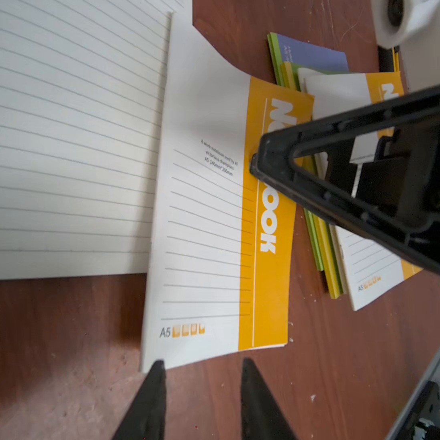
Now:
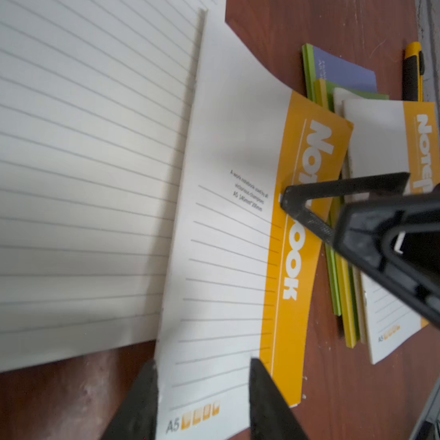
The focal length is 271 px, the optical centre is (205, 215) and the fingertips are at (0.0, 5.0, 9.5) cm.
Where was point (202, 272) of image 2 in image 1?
[182, 218]
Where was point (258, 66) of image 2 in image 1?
[217, 56]
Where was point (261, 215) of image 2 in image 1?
[232, 179]
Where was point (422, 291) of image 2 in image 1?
[322, 191]
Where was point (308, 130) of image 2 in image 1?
[270, 107]
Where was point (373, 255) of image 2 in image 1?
[285, 170]
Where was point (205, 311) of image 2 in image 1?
[187, 249]
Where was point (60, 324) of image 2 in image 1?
[71, 253]
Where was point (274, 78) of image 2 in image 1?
[231, 65]
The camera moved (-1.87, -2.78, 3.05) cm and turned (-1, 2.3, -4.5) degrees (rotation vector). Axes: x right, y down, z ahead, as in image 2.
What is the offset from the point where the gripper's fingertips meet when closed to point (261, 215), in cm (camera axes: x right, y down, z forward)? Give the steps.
In image 1: (232, 179)
Lens distortion: small
Corrected for the turn = (232, 179) rotated by (1, -2.3, 4.5) degrees = (224, 176)
Parallax in y = 176 - 215 = -39 px
Pixels from centre = 176 - 215 = -39 px
Depth = (focal length * move down - pixels from centre * move ahead) / parallax = (271 * (-2.78) - (-39) * 3.05) / (-39) = (-753.38 - (-118.95)) / (-39) = -634.43 / (-39) = 16.3 cm
Right of the camera = (x - centre x) * depth / focal length = (261 - 205) * 16.3 / 271 = 3.4 cm
Down from the camera = (y - centre y) * depth / focal length = (215 - 215) * 16.3 / 271 = 0.0 cm
From the fingertips = (right, down, depth) - fingertips = (3.4, 0.0, 16.3) - (0.0, 5.0, 9.5) = (3.4, -5.0, 6.8) cm
If I closed now, would that point be between the fingertips? no
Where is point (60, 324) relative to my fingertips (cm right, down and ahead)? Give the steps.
In image 1: (71, 253)
Lens distortion: small
Corrected for the turn = (71, 253) rotated by (1, -2.3, 4.5) degrees = (55, 238)
Parallax in y = 238 - 324 = -86 px
Pixels from centre = 238 - 215 = 23 px
Depth = (focal length * move down - pixels from centre * move ahead) / parallax = (271 * (-2.78) - 23 * 3.05) / (-86) = (-753.38 - 70.15) / (-86) = -823.53 / (-86) = 9.6 cm
Right of the camera: about -5.1 cm
Down from the camera: about 3.6 cm
From the fingertips = (right, down, depth) - fingertips = (-5.1, 3.6, 9.6) - (0.0, 5.0, 9.5) = (-5.1, -1.4, 0.1) cm
If I closed now, would that point be between the fingertips? no
